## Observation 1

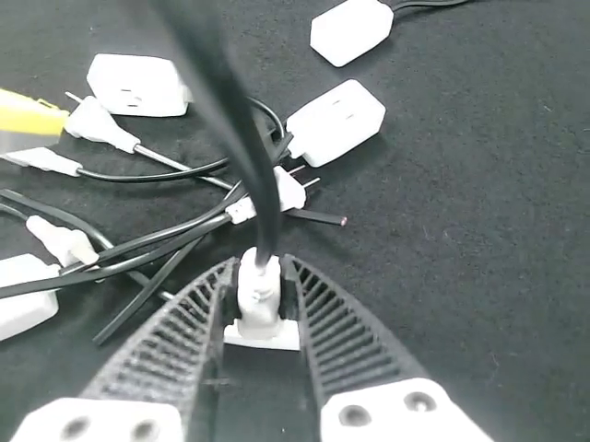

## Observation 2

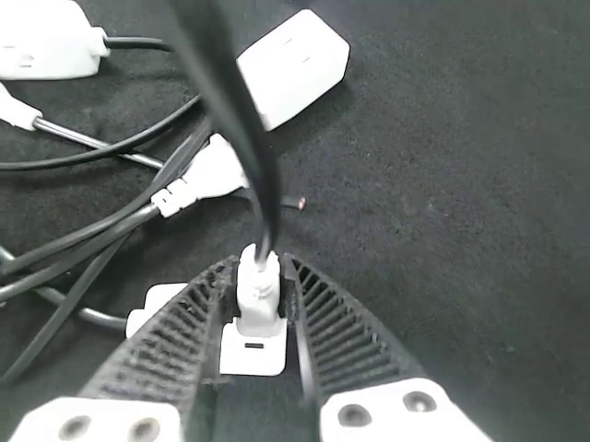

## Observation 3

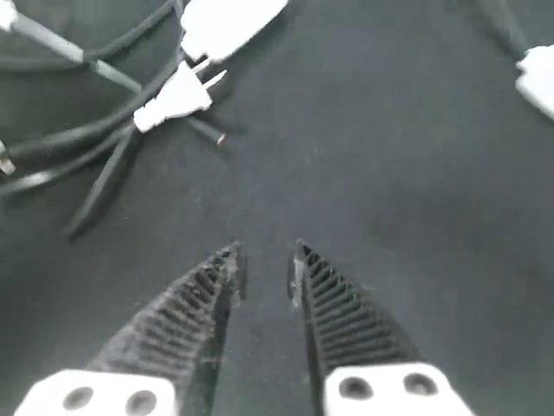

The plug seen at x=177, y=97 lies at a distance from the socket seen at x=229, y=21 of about 1.8 inches.
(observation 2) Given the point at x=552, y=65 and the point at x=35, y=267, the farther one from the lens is the point at x=552, y=65.
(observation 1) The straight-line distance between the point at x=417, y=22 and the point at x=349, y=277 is 7.4 inches.
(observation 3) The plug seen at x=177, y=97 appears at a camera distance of 8.2 inches.
